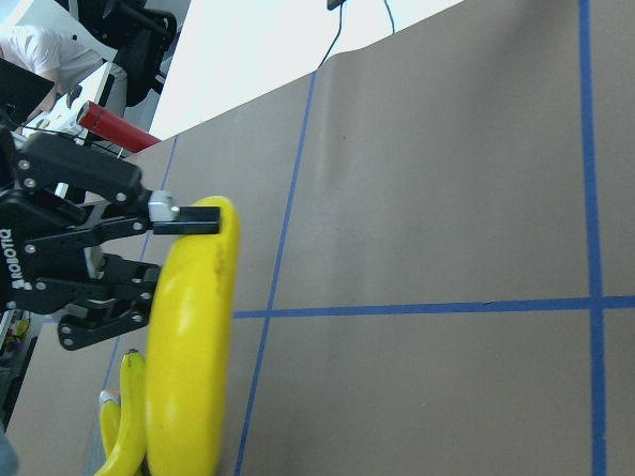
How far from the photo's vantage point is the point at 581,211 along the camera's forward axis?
0.438 meters

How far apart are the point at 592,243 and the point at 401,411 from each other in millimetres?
237

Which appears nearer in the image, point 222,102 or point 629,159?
point 629,159

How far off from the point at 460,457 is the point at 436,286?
0.536ft

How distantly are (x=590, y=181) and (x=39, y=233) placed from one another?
440 mm

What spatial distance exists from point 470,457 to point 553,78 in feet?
1.244

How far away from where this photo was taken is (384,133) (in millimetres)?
641

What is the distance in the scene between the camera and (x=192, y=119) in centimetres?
129.3

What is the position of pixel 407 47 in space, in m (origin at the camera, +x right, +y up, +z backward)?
(0.122, 0.259, -0.669)

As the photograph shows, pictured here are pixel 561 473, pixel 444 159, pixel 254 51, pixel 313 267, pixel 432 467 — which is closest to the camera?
pixel 561 473

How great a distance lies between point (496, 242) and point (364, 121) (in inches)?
10.88

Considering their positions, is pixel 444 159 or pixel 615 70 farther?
pixel 444 159

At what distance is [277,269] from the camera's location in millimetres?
689

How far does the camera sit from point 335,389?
54.9 cm

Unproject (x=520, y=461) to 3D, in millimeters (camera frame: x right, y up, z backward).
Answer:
(166, -182, -399)

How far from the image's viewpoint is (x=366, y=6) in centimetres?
94.9

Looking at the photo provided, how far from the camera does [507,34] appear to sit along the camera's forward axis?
0.563 metres

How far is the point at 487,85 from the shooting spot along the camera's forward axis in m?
0.557

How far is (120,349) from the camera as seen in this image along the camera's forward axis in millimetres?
904

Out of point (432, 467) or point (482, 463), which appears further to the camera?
point (432, 467)

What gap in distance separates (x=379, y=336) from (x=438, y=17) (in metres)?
0.424

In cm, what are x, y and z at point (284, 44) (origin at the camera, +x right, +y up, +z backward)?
(-7.4, 43.5, -111.0)

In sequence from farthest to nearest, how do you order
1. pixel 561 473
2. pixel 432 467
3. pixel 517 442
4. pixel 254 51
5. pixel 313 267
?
pixel 254 51, pixel 313 267, pixel 432 467, pixel 517 442, pixel 561 473
